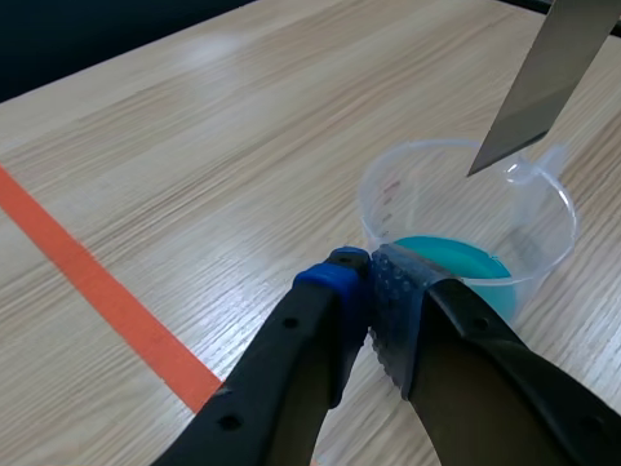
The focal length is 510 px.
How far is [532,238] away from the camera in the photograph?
23.9 cm

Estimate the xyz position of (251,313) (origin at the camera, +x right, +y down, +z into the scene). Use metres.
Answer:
(-0.033, 0.045, 0.283)

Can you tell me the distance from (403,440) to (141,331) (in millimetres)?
149

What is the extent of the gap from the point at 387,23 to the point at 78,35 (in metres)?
0.309

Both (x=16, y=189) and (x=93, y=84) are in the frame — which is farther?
(x=93, y=84)

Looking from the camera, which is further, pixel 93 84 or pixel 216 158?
pixel 93 84

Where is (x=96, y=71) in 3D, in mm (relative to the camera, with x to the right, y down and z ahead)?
(-198, -149, 479)

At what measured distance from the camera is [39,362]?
10.44 inches

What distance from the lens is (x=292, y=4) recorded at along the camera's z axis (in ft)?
1.889

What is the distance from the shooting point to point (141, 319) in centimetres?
28.2

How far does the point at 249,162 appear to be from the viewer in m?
0.379

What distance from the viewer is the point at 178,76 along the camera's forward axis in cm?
46.9

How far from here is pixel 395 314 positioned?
0.343 feet

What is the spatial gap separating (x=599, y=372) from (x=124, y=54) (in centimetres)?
47.9

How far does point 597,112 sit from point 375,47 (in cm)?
21.4

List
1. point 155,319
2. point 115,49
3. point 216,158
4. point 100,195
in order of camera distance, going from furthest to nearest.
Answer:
point 115,49, point 216,158, point 100,195, point 155,319

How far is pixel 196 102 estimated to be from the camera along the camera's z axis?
436 mm

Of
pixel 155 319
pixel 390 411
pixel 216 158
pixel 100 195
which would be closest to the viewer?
pixel 390 411

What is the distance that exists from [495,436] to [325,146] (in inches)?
13.06

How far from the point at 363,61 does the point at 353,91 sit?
0.055 metres

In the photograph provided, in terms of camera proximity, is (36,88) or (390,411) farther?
(36,88)

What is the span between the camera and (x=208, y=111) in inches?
16.79

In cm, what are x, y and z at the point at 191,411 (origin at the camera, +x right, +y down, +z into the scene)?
(-5.7, 8.6, 24.3)
